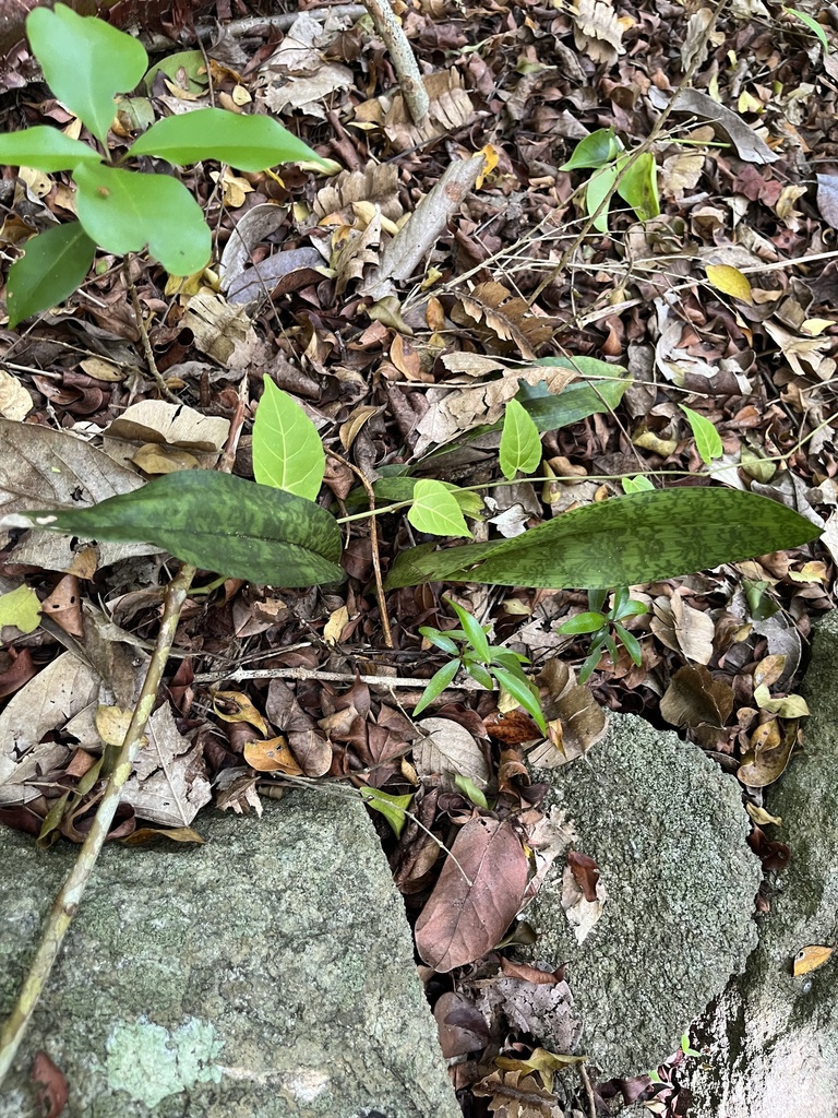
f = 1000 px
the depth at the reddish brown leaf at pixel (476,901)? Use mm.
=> Roughly 453 mm.
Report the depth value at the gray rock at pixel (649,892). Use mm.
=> Roughly 476 mm.
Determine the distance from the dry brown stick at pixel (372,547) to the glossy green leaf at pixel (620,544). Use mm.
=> Roughly 115 mm.
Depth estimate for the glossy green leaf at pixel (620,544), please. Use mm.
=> Roughly 445 mm.
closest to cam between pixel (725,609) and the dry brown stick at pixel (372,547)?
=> The dry brown stick at pixel (372,547).
